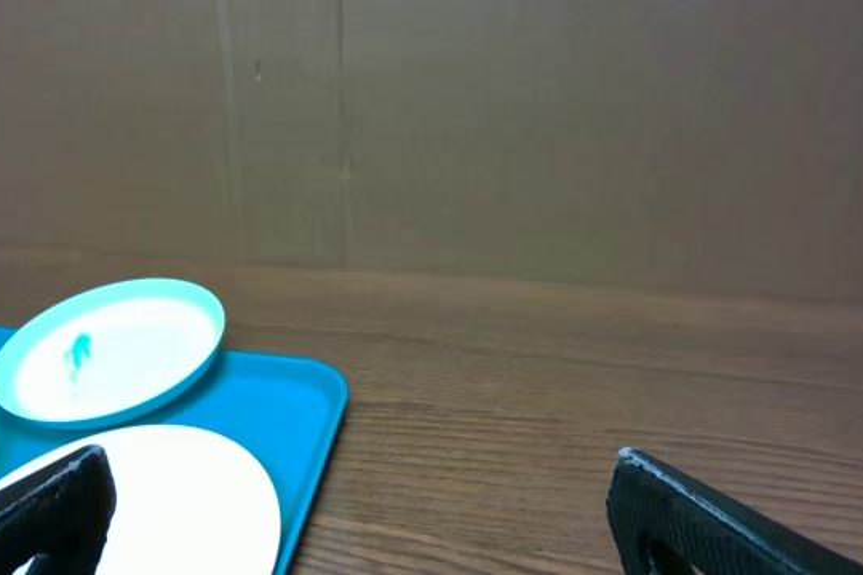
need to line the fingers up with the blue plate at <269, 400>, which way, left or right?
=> left
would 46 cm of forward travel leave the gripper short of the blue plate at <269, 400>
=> No.
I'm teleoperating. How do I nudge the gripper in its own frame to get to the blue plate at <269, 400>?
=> Left: 7.2 cm / down: 18.3 cm / forward: 26.5 cm.
